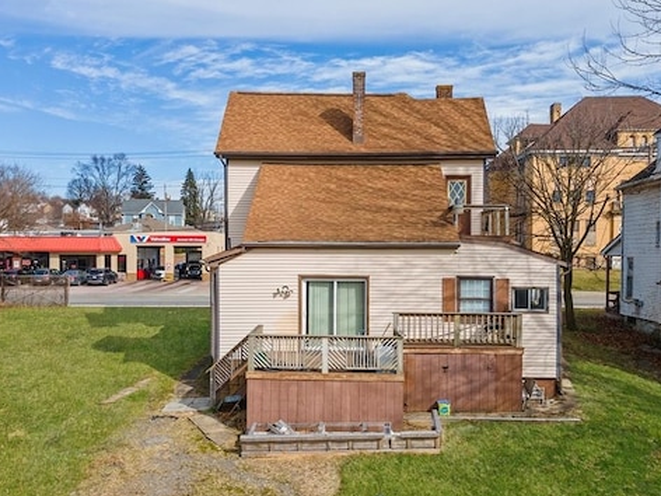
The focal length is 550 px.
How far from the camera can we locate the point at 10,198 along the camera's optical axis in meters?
30.4

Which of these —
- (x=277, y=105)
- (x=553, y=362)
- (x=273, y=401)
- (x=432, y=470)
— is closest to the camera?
(x=432, y=470)

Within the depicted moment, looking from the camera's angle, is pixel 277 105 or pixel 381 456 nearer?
pixel 381 456

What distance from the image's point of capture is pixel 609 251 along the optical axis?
30.1m

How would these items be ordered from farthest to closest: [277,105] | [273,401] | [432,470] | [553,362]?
[277,105] → [553,362] → [273,401] → [432,470]

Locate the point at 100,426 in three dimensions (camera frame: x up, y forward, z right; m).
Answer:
(-3.91, 11.87, -5.04)

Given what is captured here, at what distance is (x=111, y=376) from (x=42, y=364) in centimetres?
282

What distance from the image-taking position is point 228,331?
14377 mm

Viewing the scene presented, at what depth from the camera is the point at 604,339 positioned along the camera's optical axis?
2339 centimetres

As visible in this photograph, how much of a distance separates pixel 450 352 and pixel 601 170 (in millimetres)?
26324

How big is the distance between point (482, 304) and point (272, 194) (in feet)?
22.2

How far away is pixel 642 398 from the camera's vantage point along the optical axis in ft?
48.5

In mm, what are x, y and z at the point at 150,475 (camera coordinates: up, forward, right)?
(-4061, 9631, -3212)

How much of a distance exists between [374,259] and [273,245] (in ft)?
8.73

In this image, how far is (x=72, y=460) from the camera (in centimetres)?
1012

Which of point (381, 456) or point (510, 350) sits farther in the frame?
point (510, 350)

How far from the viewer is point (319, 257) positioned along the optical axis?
1449cm

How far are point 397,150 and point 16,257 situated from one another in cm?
4566

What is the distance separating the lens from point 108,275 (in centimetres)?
4686

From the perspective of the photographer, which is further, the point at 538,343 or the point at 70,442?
the point at 538,343

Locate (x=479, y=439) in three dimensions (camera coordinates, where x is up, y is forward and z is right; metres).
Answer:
(-3.99, 11.23, 3.11)

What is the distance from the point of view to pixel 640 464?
10085 mm

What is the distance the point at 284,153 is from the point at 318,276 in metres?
5.11
